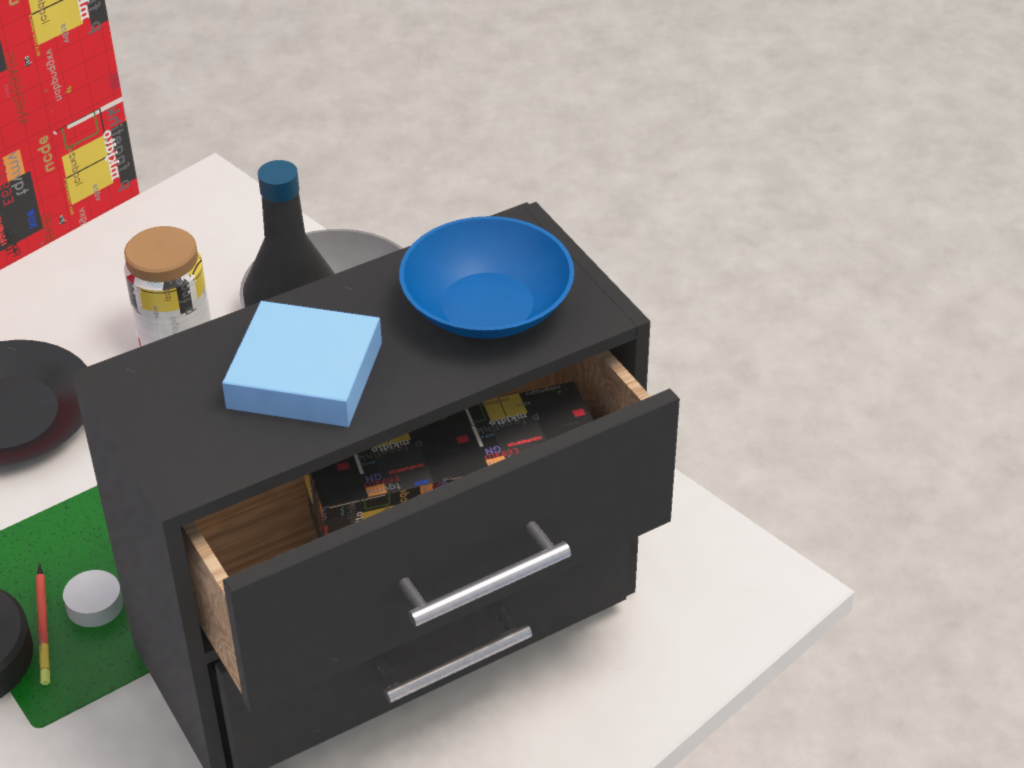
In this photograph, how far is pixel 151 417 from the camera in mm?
1279

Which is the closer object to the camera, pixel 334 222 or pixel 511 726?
pixel 511 726

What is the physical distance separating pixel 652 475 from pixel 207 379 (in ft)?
1.027

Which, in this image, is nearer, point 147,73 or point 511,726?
point 511,726

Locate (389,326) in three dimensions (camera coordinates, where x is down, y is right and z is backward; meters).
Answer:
(-0.040, -0.085, -1.342)

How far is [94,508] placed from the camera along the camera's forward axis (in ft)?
5.298

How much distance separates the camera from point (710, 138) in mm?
3330

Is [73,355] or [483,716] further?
[73,355]

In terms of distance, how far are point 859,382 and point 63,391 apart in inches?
58.86

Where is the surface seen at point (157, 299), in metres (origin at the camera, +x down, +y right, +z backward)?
(-0.073, -0.307, -1.677)

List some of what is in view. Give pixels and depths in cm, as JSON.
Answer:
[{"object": "cap", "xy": [93, 598], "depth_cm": 152.2}, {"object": "jar", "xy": [165, 283], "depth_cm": 167.0}]

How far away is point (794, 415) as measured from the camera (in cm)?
284.2

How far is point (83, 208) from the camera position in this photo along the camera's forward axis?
212.9cm

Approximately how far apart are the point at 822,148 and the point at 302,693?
7.015 ft

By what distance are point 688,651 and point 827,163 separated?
1907 millimetres

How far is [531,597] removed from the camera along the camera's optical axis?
1453 millimetres

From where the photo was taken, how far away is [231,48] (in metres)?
3.539

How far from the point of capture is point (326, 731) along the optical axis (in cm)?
142.1
